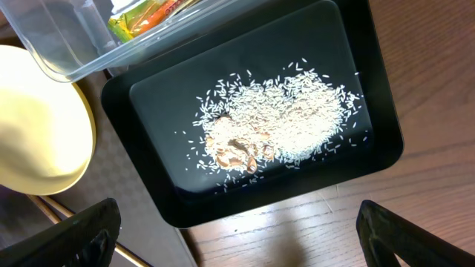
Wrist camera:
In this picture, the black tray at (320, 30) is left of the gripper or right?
Right!
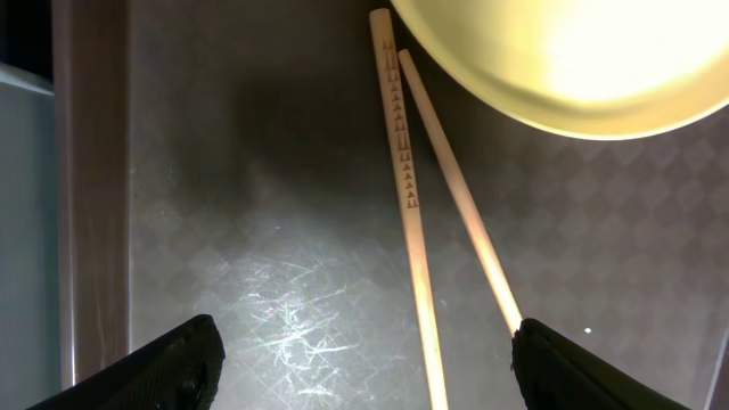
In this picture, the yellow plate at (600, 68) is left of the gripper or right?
Right!
